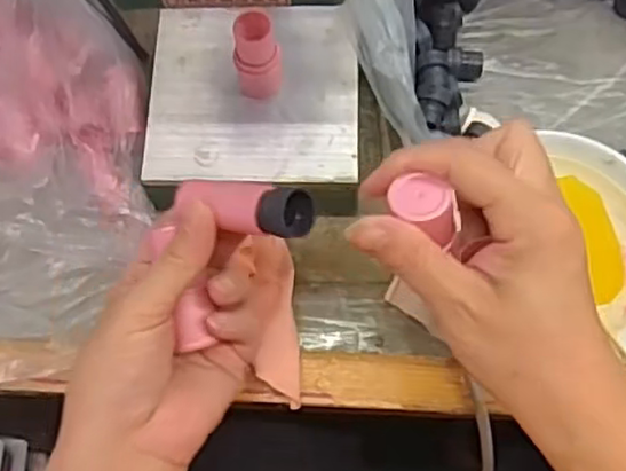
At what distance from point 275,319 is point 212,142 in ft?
0.346

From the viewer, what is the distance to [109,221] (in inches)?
16.30

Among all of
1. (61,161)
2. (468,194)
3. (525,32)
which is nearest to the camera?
(468,194)

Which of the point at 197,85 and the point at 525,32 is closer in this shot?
the point at 197,85

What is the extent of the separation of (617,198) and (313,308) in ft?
0.615

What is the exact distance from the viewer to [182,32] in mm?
459

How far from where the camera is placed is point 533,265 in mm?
285

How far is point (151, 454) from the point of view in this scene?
325 mm

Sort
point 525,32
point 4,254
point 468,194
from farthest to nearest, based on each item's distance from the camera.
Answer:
point 525,32, point 4,254, point 468,194

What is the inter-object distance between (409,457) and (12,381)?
31.9 cm

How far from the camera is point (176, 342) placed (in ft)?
1.118

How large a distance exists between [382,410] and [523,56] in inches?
9.70

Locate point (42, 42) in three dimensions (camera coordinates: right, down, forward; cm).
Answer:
(-15.5, -11.0, 43.0)

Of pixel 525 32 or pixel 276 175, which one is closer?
pixel 276 175

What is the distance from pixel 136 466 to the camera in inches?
12.67

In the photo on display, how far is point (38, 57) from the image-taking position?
0.430m

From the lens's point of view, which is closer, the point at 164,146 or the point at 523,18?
the point at 164,146

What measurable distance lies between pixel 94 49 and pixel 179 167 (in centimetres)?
9.6

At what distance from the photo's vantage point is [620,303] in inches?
17.25

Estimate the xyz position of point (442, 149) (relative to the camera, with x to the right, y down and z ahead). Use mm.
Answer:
(50, -34, 300)

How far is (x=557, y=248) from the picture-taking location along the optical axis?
28.5 centimetres

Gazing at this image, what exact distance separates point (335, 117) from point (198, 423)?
0.188 meters

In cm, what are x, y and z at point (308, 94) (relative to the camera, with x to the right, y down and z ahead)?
(-0.3, -8.2, 44.2)
